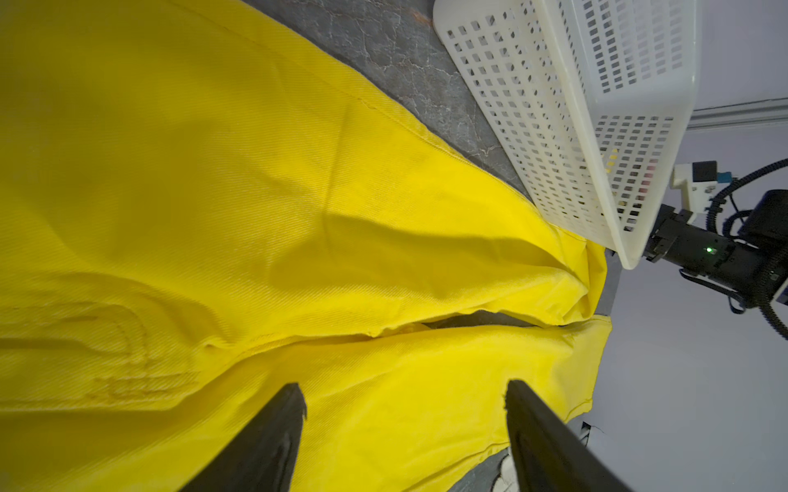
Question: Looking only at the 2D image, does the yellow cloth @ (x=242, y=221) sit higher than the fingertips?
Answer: Yes.

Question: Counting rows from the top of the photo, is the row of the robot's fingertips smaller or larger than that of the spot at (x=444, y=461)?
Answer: Smaller.

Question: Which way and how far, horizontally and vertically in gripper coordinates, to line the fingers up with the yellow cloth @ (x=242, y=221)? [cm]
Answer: Left by 7.9 cm, up by 3.3 cm.

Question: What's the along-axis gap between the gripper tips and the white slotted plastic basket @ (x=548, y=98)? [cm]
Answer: 14.6 cm.

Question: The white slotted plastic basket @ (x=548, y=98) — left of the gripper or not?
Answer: No.

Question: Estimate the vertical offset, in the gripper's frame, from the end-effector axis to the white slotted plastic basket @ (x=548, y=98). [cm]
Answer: Up by 8.5 cm.

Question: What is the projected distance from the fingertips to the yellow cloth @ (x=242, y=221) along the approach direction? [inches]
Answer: 2.7 in.

